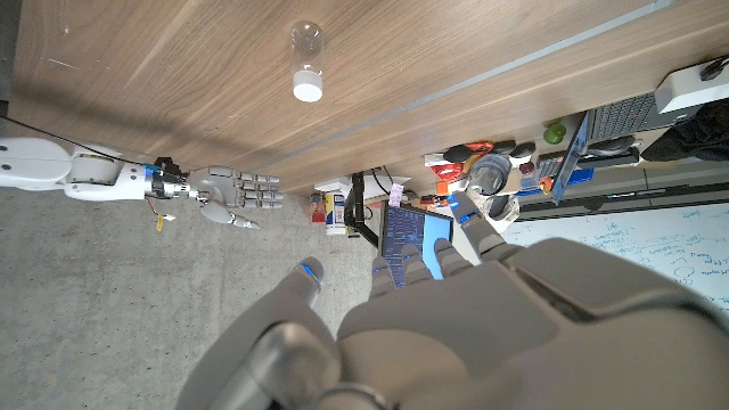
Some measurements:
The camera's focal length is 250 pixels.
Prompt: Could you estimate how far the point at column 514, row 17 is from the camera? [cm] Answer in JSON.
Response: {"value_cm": 33.3}

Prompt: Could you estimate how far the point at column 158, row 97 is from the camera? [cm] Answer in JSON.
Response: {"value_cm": 46.2}

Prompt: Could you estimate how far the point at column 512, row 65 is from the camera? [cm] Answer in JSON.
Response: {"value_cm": 41.9}

